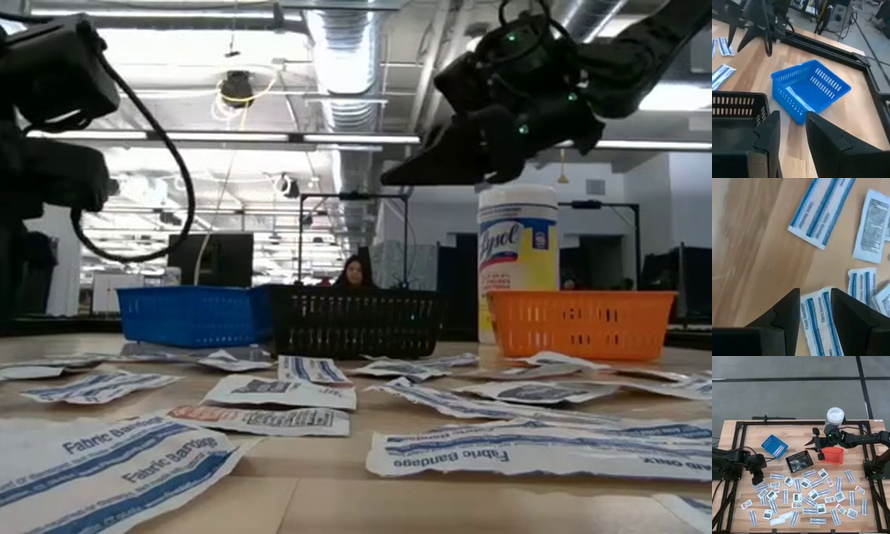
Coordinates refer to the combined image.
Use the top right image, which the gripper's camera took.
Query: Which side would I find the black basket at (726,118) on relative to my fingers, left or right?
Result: Looks like left.
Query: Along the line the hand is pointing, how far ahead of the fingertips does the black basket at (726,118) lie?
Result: About 0.149 m.
